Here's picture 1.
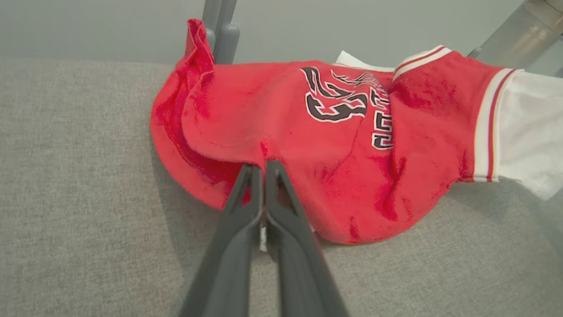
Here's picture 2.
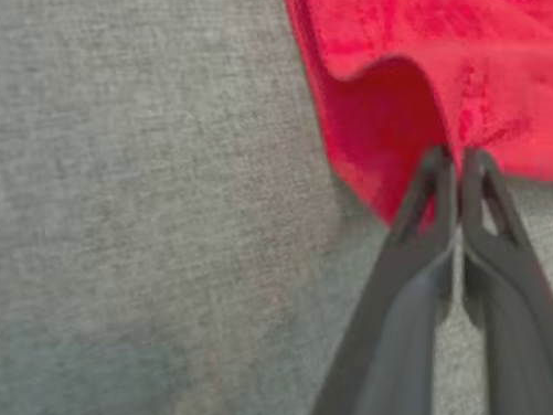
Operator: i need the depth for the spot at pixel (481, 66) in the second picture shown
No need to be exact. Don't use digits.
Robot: Thirteen centimetres.
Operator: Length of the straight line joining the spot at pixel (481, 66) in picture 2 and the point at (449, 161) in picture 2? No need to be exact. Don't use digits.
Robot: Four centimetres.
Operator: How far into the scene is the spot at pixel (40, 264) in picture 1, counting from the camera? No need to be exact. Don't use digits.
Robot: Thirteen centimetres.
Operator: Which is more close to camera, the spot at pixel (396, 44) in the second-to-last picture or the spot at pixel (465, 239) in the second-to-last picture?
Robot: The spot at pixel (465, 239) in the second-to-last picture.
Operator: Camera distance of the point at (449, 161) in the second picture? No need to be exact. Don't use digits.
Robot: Ten centimetres.
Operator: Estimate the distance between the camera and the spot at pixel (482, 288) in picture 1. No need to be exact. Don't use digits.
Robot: Twenty-three centimetres.
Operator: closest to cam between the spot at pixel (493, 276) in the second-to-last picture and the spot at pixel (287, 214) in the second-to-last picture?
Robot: The spot at pixel (287, 214) in the second-to-last picture.
